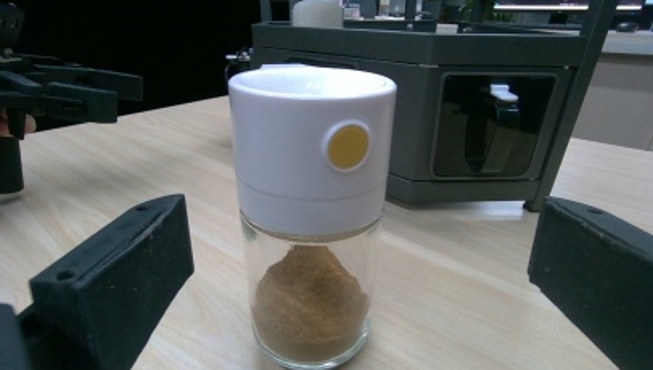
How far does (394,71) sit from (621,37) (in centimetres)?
179.4

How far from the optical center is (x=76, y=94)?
24.9cm

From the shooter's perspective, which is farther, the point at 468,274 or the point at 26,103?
the point at 26,103

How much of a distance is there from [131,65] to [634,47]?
1.809m

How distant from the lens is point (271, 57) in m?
0.257

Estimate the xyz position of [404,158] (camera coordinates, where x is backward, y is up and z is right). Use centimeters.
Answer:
(-20.7, 1.6, 4.6)

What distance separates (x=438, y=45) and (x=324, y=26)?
0.119 metres

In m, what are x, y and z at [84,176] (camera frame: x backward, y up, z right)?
(-0.346, 0.009, -0.242)

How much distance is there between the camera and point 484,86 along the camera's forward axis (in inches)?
7.23

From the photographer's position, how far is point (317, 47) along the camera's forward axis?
22.5cm

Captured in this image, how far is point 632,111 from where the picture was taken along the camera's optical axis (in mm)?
1460

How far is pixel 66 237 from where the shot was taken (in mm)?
253

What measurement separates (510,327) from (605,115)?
1.838m

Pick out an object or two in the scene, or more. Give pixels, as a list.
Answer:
- spice jar (311, 213)
- white cap (311, 147)

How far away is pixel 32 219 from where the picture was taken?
27.3 centimetres

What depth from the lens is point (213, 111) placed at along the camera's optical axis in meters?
0.596

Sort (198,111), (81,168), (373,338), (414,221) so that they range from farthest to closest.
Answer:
1. (198,111)
2. (81,168)
3. (414,221)
4. (373,338)

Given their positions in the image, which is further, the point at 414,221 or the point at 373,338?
the point at 414,221
